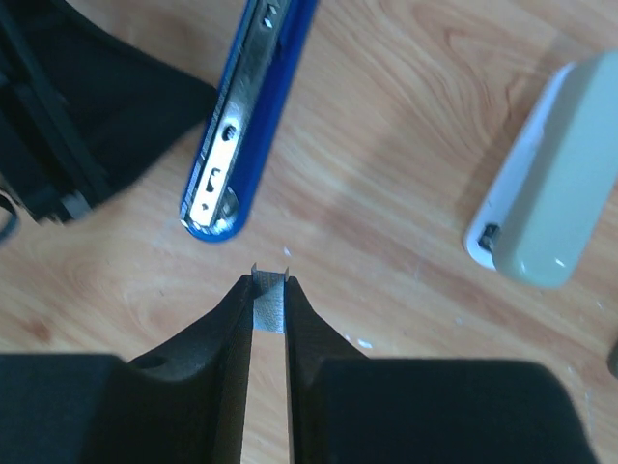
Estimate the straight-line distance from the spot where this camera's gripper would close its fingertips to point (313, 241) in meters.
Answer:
0.09

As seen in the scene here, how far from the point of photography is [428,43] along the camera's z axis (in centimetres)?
21.0

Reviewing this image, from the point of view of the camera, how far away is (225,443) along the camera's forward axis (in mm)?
79

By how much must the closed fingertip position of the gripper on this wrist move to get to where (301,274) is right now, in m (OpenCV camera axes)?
(0.010, 0.005, 0.087)

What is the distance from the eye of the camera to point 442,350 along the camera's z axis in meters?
0.24

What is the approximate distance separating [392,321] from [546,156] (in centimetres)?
11.5

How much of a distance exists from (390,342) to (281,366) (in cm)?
6.6

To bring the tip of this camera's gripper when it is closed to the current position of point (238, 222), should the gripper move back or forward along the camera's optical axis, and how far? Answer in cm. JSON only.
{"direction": "forward", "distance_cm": 7.5}

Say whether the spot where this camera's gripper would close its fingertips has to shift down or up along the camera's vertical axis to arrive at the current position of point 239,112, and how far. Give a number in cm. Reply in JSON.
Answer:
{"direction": "up", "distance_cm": 7.4}

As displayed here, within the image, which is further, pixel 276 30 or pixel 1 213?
pixel 1 213

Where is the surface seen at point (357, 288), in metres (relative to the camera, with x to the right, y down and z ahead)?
(0.027, 0.032, 0.236)

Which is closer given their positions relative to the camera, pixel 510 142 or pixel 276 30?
pixel 276 30

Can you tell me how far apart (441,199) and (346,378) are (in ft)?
0.67

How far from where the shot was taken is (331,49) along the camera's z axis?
21.1cm

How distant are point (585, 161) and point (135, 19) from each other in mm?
222

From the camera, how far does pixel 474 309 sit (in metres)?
0.24

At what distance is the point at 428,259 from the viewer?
0.23 m

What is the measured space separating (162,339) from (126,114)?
5.57 inches

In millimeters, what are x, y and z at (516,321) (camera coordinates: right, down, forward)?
(115, 50, 238)

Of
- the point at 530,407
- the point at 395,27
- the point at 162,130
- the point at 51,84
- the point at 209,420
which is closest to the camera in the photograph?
the point at 530,407

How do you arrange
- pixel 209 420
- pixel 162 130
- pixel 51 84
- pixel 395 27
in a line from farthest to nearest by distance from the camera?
pixel 395 27, pixel 162 130, pixel 51 84, pixel 209 420

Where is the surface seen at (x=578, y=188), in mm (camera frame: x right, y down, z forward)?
(110, -18, 174)

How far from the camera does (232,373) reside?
8.4cm

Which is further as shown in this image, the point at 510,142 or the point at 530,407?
the point at 510,142

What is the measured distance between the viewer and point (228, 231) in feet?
0.74

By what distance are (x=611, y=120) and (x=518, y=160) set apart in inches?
1.70

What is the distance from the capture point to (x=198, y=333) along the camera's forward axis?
91 mm
